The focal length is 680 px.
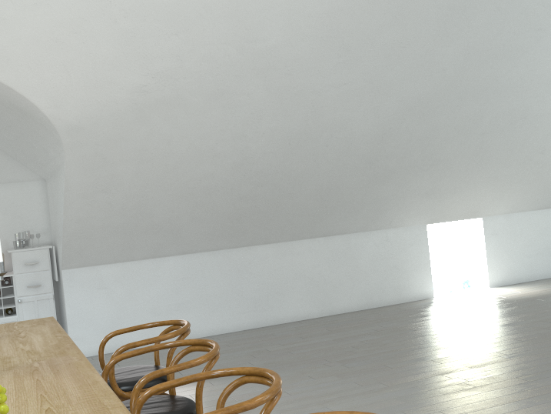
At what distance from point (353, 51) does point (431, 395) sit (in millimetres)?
2779

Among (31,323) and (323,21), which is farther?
(323,21)

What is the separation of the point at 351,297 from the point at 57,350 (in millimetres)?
5453

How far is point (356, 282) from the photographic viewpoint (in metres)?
8.06

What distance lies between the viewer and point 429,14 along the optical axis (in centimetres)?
560

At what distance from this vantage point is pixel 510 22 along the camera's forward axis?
6.01 metres

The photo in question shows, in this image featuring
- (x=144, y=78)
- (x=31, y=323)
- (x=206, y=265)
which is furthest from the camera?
(x=206, y=265)

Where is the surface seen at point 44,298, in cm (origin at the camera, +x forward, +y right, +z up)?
(685, -236, -93)

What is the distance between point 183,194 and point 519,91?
3452 millimetres

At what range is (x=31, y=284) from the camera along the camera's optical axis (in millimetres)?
6801

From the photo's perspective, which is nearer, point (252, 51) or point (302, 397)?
point (302, 397)

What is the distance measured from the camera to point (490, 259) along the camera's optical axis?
348 inches

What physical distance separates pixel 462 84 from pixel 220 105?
2369mm

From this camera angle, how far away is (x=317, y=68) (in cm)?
566

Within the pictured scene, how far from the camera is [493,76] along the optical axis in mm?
6544

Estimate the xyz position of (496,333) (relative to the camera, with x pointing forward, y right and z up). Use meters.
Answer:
(6.13, 1.95, -1.12)

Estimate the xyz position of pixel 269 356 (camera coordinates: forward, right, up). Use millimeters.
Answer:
(6047, -56, -1328)

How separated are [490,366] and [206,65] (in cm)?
308

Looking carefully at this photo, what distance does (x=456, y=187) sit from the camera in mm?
7995

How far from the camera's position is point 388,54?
5.81 metres

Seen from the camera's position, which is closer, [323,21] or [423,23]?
[323,21]

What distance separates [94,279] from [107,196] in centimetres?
120

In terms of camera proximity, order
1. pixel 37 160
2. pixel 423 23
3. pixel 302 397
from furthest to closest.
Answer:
pixel 37 160 → pixel 423 23 → pixel 302 397
